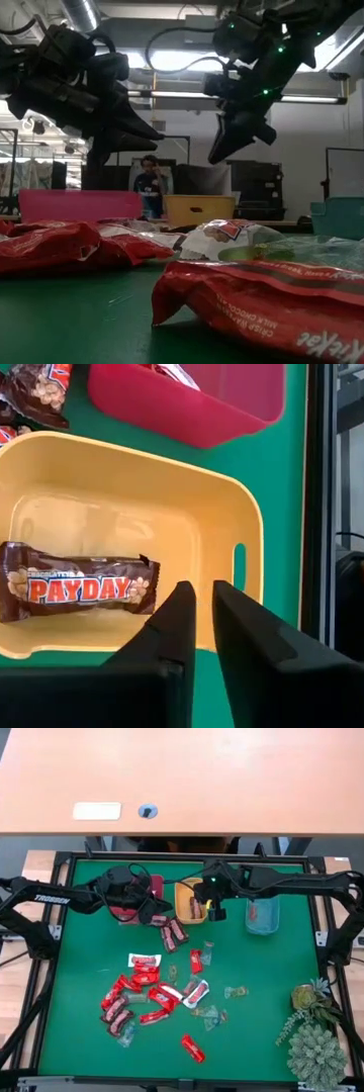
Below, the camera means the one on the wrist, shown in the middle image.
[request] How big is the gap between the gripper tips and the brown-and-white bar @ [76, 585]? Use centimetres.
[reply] The fingertips are 9.4 centimetres from the brown-and-white bar @ [76, 585].
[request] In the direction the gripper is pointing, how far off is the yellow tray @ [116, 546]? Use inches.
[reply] 4.4 inches along the approach axis.
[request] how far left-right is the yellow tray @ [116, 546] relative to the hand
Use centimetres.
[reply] From here, 4.4 centimetres left.
